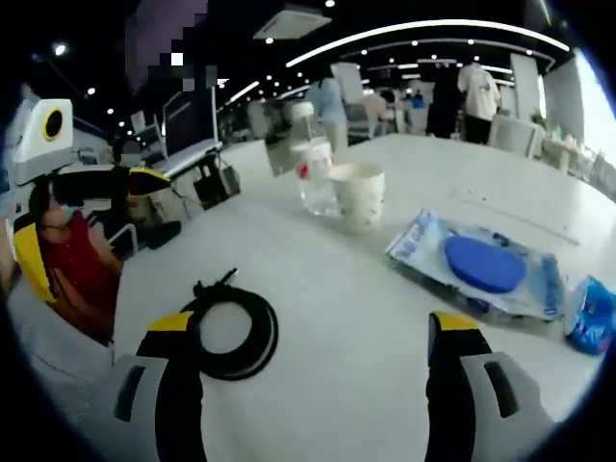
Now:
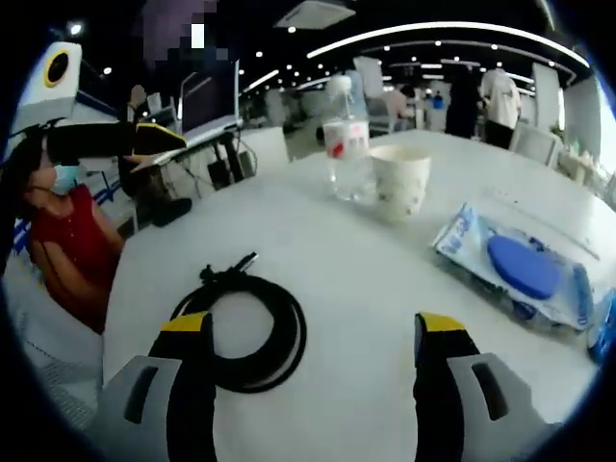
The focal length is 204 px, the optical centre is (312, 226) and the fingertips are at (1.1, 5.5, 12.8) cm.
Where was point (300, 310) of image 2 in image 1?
[274, 313]
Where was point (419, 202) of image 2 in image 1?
[378, 212]
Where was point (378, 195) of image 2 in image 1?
[340, 210]
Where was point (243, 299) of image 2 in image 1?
[230, 308]
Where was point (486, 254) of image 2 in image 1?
[443, 255]
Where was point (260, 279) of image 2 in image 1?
[241, 290]
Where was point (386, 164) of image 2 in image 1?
[342, 183]
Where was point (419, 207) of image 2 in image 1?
[379, 216]
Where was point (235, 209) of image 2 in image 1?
[220, 229]
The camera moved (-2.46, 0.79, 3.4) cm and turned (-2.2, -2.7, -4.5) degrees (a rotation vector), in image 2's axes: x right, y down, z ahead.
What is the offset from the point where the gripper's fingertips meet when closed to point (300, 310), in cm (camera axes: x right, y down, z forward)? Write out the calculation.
Same point in image 1: (274, 313)
Lens distortion: too large to triangulate
Depth: about 14.5 cm
Right of the camera: about -0.9 cm
Down from the camera: about 6.3 cm
From the fingertips = (right, down, depth) - fingertips = (-0.9, 6.3, 14.5) - (1.1, 5.5, 12.8) = (-2.0, 0.8, 1.7) cm
Between the fingers? no
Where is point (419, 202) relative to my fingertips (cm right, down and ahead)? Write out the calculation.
Same point in image 1: (378, 212)
Lens distortion: too large to triangulate
Depth: about 20.3 cm
Right of the camera: about 11.9 cm
Down from the camera: about -2.7 cm
From the fingertips = (right, down, depth) - fingertips = (11.9, -2.7, 20.3) - (1.1, 5.5, 12.8) = (10.8, -8.2, 7.5) cm
Between the fingers? no
